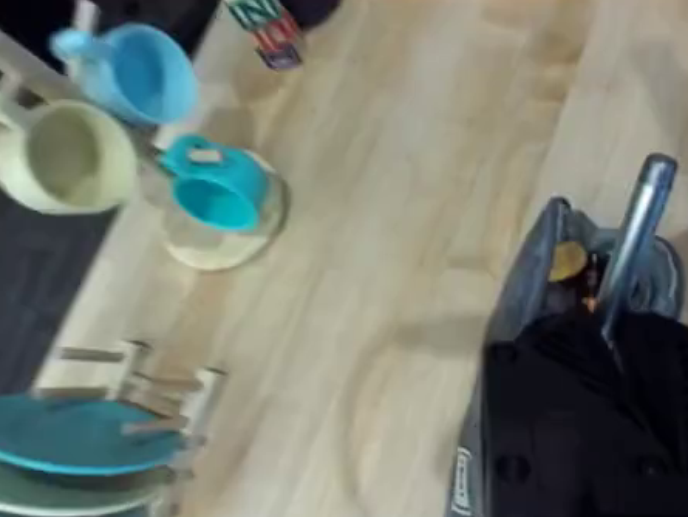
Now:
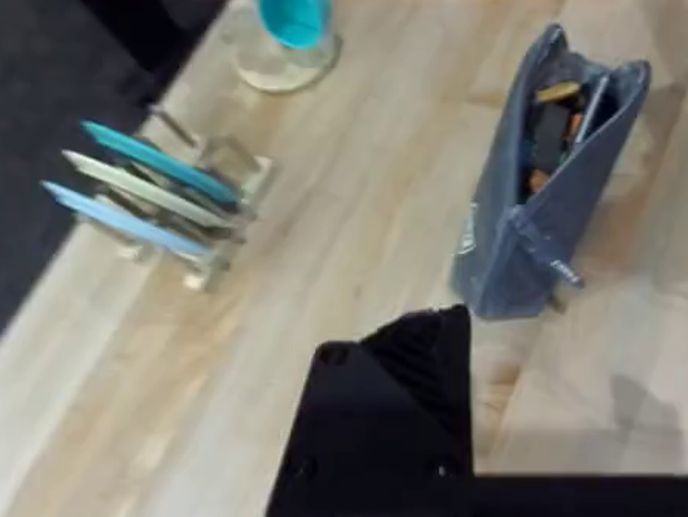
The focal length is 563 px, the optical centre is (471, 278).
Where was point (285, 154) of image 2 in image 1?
[232, 351]
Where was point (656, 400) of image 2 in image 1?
out of view
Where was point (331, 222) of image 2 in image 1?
[298, 441]
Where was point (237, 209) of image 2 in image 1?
[177, 444]
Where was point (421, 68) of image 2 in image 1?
[388, 222]
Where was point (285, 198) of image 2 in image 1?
[240, 413]
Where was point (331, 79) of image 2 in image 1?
[281, 245]
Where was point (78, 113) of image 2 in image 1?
hidden
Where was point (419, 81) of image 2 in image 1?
[388, 239]
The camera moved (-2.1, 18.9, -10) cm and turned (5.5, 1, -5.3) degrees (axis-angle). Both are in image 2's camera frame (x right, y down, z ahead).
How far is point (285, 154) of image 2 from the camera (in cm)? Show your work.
Same point in image 1: (232, 351)
Lens distortion: small
With the camera's turn undone = (232, 351) rotated by (-5.5, -1, 5.3) degrees = (208, 384)
Disparity in y = 384 - 154 = 230 px
Pixels from centre = 384 - 278 = 106 px
Depth = (focal length × move down - pixels from centre × move ahead) / disparity = (563 × 18.9 - 106 × (-10)) / 230 = (10640.7 - (-1060)) / 230 = 11700.7 / 230 = 50.9 cm
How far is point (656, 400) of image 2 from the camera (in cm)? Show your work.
Same point in image 1: out of view, so can't triangulate
Depth ≈ 41.9 cm
